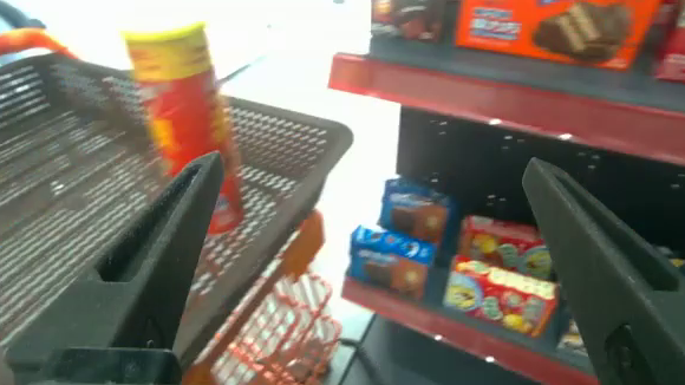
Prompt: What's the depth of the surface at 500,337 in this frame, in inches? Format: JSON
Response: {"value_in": 21.1}

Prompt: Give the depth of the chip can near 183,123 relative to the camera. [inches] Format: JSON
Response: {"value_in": 10.0}

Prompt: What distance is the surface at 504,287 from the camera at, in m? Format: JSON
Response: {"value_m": 0.513}

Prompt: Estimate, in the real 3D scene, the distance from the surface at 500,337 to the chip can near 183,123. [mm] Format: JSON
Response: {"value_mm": 493}

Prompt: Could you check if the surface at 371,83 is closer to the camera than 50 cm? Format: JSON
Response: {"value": true}

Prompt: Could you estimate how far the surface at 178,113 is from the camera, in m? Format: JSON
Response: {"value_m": 0.250}

